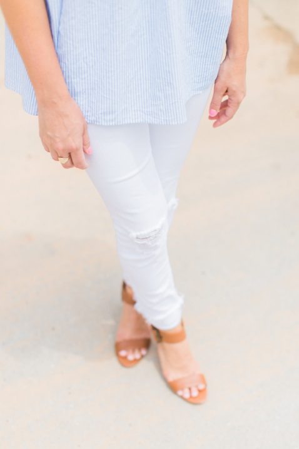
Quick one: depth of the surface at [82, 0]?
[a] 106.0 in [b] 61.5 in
[b]
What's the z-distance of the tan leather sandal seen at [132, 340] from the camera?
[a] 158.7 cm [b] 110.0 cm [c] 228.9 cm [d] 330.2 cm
[c]
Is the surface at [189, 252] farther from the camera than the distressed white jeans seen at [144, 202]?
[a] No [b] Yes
[b]
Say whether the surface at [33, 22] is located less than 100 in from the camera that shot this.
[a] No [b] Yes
[b]
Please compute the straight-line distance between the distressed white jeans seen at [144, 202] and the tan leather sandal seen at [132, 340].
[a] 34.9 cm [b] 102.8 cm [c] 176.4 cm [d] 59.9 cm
[d]
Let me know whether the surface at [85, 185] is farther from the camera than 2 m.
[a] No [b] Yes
[b]
